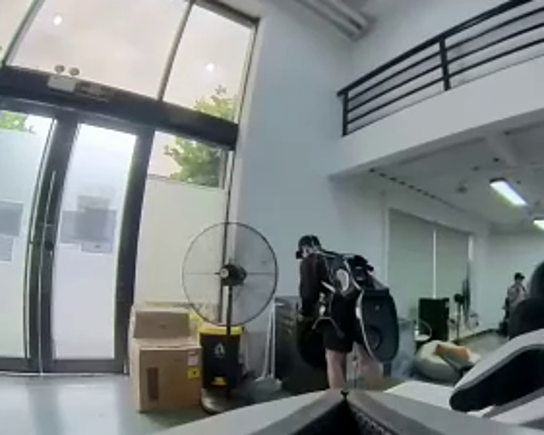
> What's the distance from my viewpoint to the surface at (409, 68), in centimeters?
310.6 centimeters
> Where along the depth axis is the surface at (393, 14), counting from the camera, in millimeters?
3599 millimeters
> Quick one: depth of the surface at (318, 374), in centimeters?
248.7 centimeters
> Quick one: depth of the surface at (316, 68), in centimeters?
404.0 centimeters
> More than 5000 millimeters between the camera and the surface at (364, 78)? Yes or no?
no
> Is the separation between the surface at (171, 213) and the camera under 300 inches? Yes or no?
yes
